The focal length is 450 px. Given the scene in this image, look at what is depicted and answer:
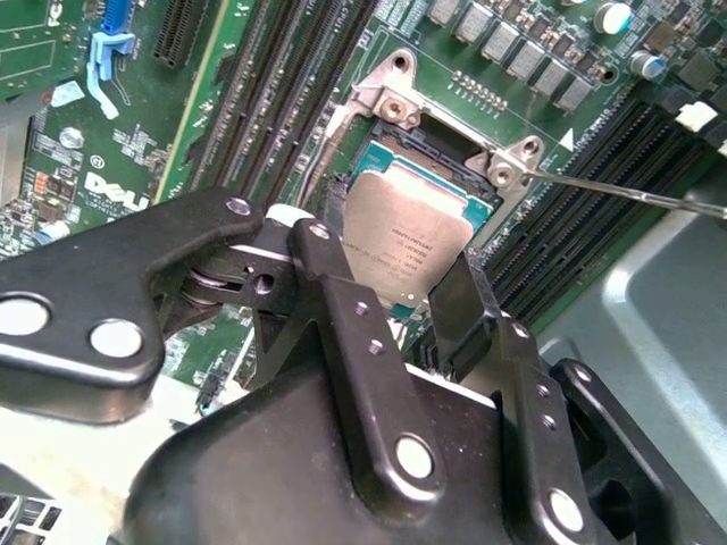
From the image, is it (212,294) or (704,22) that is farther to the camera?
(704,22)

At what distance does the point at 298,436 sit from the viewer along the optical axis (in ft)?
0.21

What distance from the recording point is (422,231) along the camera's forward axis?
14.9cm

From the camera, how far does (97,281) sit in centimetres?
6.7

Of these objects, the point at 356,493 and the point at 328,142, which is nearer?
the point at 356,493

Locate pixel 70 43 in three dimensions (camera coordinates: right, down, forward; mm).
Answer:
(-82, -64, 125)

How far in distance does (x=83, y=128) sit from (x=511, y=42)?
153 millimetres

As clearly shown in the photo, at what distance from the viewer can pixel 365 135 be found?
6.37 inches

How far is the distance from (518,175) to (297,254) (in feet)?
0.32

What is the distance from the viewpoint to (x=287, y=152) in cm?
16.4

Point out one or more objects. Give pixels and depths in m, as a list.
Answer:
- thin locking lever [619, 191]: 0.124 m
- cpu [409, 221]: 0.148 m

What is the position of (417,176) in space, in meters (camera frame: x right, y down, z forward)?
(0.019, -0.032, 0.153)

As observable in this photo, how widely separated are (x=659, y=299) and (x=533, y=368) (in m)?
0.10

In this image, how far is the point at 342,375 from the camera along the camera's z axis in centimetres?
7.2

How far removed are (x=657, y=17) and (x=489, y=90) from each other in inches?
2.12

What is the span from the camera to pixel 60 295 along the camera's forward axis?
2.43 inches

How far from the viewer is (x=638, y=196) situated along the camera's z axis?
0.386 feet

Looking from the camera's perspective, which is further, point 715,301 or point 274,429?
point 715,301
